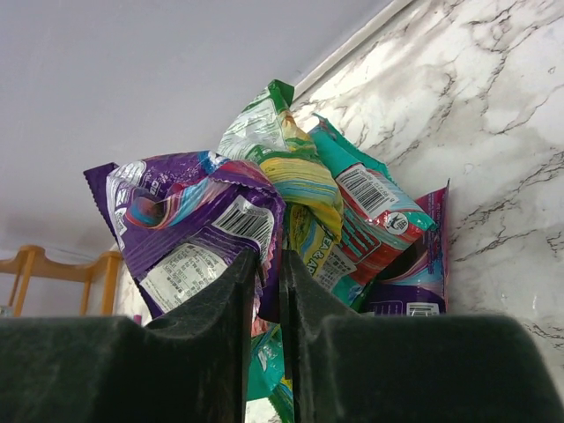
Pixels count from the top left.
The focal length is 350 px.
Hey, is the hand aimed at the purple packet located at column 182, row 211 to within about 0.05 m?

yep

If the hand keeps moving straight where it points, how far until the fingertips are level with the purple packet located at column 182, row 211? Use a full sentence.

The approach-axis offset between the TCP and the purple packet located at column 182, row 211 is 1.8 cm.

